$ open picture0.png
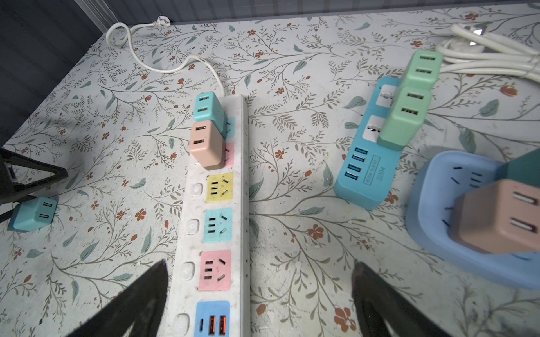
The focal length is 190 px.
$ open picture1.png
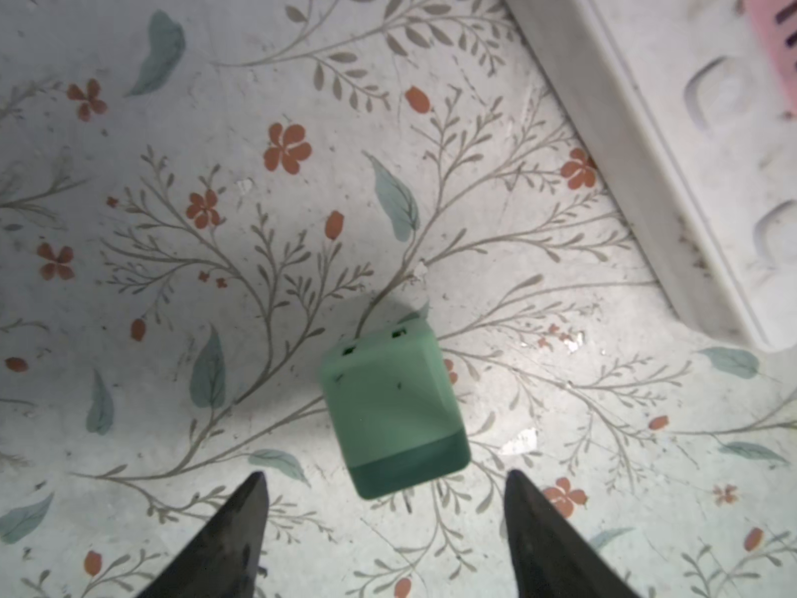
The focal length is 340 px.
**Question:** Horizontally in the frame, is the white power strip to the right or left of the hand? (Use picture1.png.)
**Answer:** right

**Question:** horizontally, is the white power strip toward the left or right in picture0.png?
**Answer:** left

